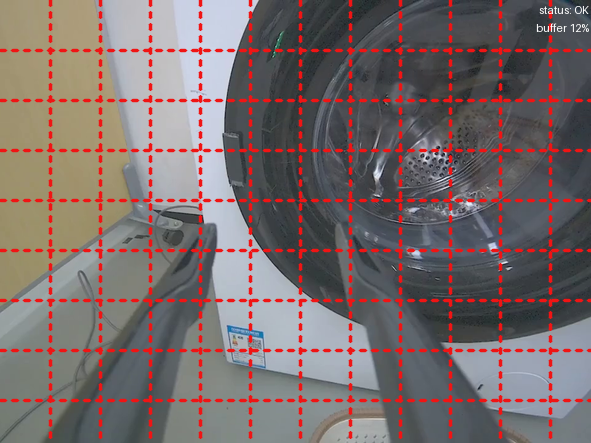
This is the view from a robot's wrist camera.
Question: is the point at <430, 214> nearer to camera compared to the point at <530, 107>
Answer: Nope.

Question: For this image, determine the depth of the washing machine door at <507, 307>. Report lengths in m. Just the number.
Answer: 0.363

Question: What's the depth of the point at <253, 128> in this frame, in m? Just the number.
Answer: 0.319

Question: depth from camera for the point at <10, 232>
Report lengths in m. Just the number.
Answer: 0.662

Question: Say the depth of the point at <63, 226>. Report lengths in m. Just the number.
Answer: 0.789

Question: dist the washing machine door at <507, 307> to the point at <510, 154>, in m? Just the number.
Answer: 0.183

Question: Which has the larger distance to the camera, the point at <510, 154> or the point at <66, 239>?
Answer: point at <66, 239>

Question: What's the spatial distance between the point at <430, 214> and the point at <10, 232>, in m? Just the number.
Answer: 0.893

